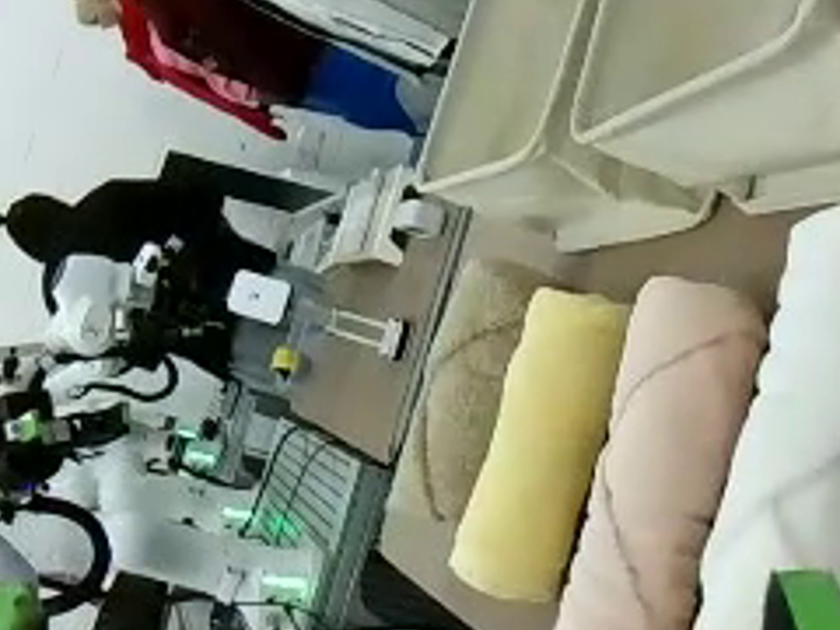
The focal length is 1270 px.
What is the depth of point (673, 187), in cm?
80.7
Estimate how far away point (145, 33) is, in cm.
442.9
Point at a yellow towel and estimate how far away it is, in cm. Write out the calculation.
Location: (519, 523)
Endpoints: (497, 597), (588, 299)
Span in the image = sqrt((588 - 497)**2 + (597 - 299)**2) = 312 px
Real span ~ 20.7 cm
Distance from the camera = focal length * real span / span in the image = 1270 * 20.7 / 312 = 84.3 cm
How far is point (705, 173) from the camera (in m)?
0.703
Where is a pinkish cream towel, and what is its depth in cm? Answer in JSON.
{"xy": [698, 334], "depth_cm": 66.5}
